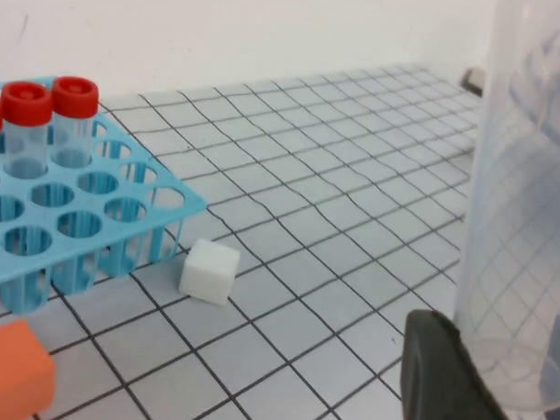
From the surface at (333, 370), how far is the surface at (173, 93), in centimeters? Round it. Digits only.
43
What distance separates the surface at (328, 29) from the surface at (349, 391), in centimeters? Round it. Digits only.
61
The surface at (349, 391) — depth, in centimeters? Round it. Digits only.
37
